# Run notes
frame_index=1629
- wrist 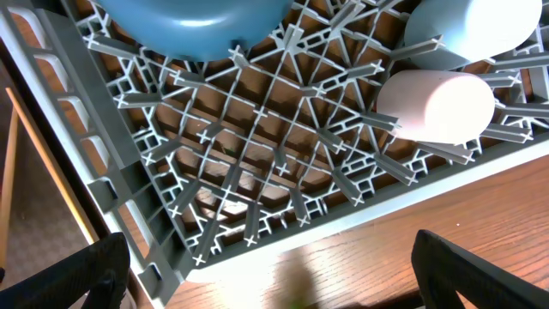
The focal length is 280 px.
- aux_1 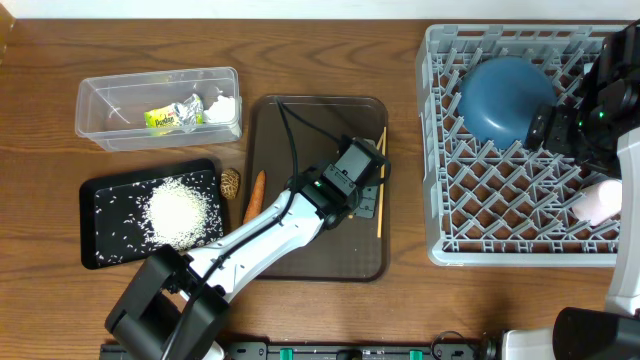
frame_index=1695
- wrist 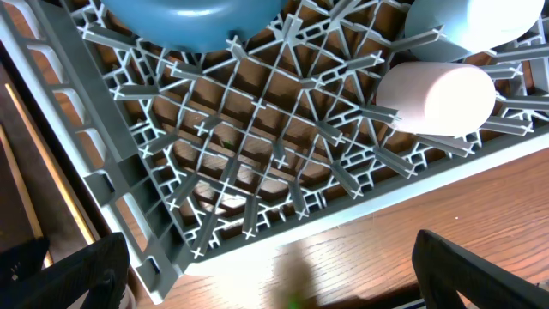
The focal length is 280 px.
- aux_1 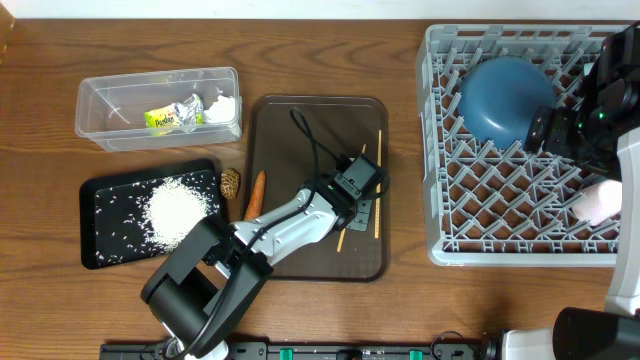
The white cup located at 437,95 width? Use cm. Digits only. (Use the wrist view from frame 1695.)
6.1

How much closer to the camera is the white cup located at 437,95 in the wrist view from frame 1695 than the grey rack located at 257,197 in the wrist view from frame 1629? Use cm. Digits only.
12.1

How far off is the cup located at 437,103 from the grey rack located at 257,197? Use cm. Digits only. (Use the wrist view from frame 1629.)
21.4

